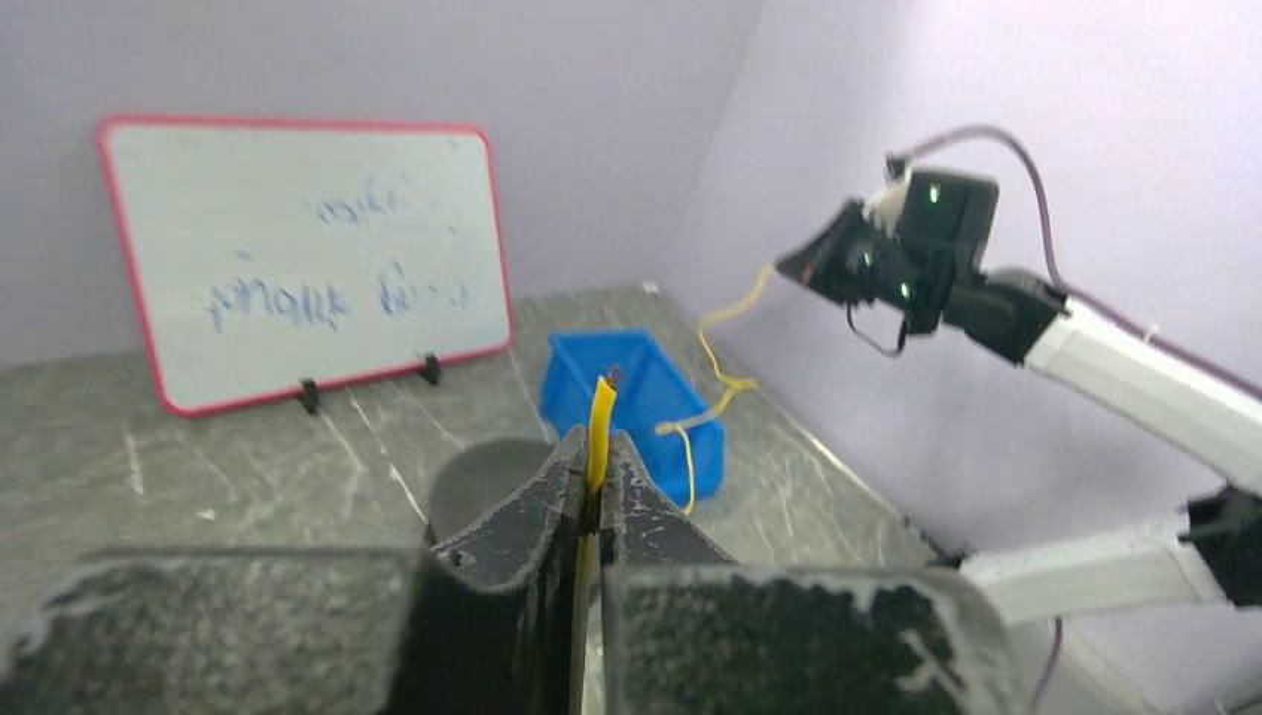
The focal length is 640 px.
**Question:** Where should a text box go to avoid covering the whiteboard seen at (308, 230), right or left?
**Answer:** right

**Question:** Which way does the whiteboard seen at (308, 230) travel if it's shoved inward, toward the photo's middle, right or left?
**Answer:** right

